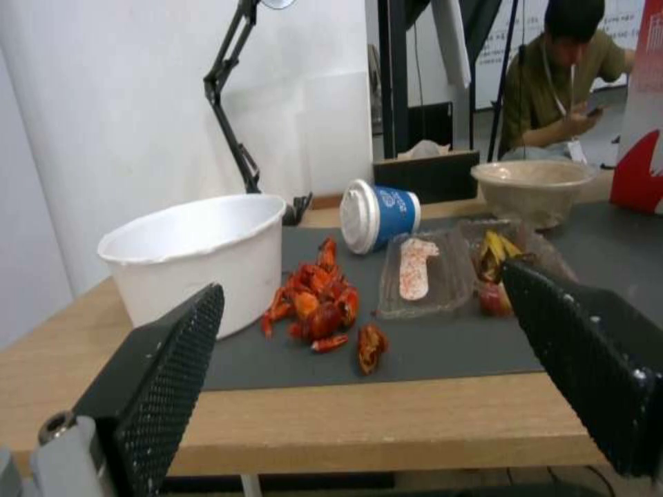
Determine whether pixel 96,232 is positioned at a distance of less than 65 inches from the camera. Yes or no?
yes
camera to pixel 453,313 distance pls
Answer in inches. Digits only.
14
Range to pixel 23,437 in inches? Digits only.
12
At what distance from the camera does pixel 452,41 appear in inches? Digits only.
48
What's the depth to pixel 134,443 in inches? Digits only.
3
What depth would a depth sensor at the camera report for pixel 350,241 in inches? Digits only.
21
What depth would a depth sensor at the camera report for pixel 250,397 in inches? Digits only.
12
